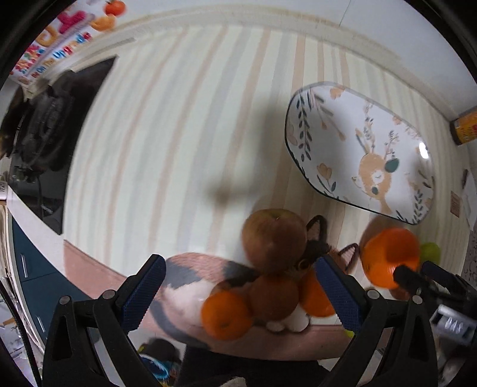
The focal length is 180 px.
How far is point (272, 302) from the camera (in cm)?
15.7
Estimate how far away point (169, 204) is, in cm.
21.4
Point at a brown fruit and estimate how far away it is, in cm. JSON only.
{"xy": [274, 235], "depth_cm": 15.3}
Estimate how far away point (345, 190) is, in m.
0.190
